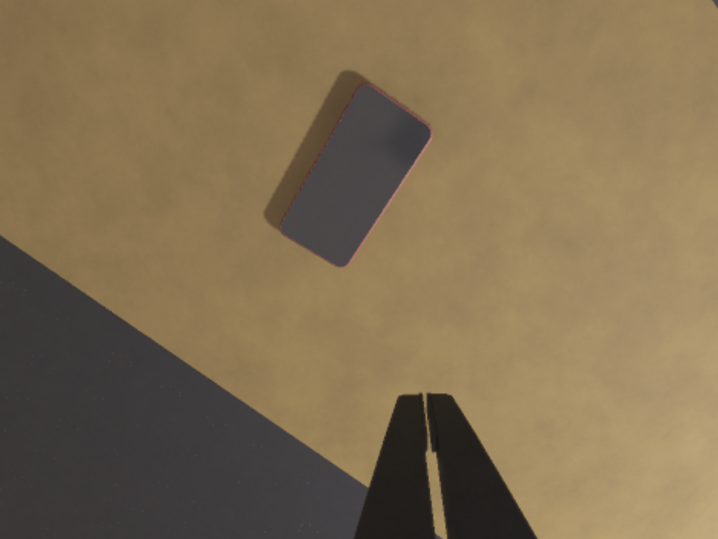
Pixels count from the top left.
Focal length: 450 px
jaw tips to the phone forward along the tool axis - 26.6cm.
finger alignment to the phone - 3.3cm left, 0.4cm up.
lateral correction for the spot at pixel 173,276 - Left.
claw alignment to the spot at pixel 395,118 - 0.1cm left, 4.7cm up.
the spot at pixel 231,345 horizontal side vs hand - Left.
